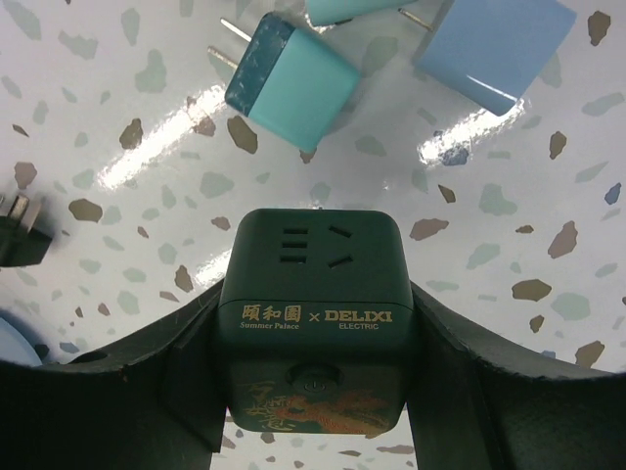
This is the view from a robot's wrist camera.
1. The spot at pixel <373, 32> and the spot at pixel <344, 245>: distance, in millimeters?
approx. 104 millimeters
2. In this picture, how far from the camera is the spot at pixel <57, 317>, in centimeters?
approx. 27.8 centimeters
